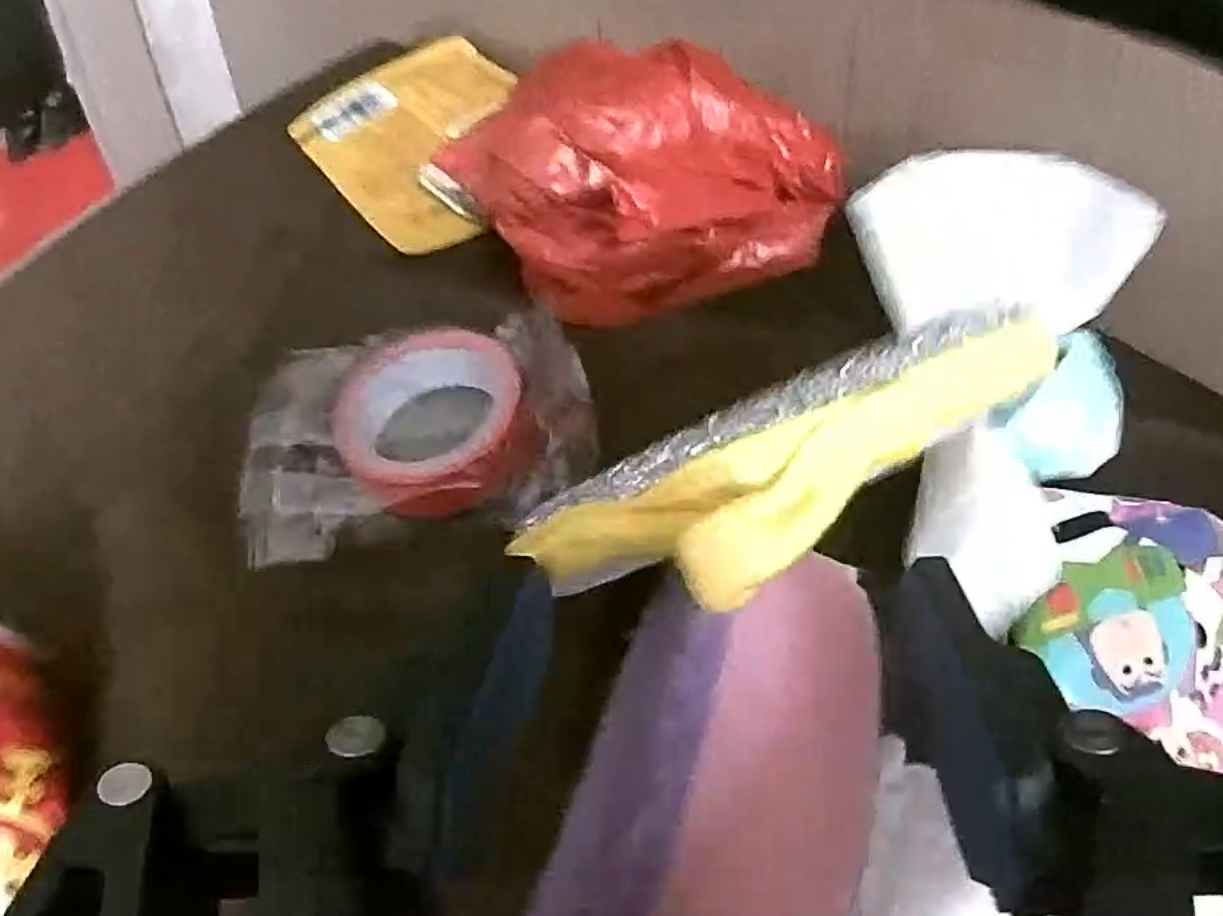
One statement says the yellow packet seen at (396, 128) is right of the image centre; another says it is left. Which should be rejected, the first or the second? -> the first
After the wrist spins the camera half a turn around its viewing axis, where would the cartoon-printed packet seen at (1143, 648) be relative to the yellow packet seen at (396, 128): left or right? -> left
